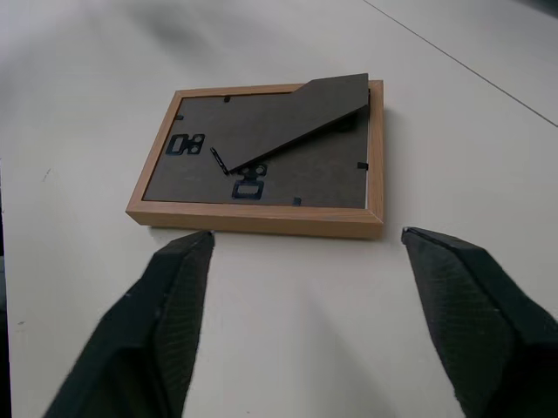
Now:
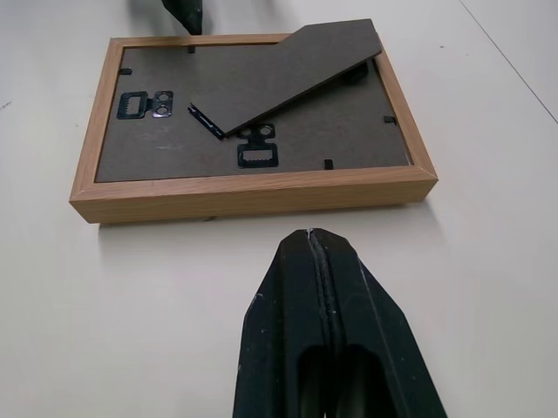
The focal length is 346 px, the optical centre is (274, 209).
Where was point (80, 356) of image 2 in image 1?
hidden
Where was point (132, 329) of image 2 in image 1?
hidden
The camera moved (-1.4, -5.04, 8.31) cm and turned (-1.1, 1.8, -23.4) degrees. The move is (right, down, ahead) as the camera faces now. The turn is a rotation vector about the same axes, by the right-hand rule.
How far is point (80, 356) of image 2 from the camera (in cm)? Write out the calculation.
Same point in image 1: hidden, so can't triangulate
Depth ≈ 13.7 cm
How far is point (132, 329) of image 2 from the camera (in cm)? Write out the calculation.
Same point in image 1: hidden, so can't triangulate
Depth ≈ 14.3 cm
